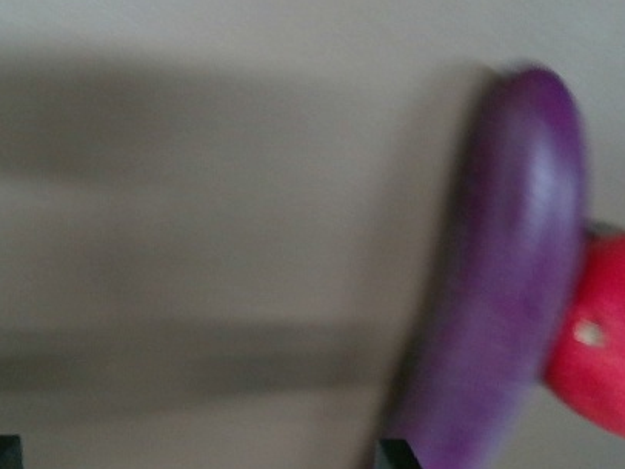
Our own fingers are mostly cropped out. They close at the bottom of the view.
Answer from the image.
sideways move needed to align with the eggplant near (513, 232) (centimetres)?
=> It's 9.9 cm right.
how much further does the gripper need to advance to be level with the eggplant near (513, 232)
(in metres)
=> 0.033 m or so.
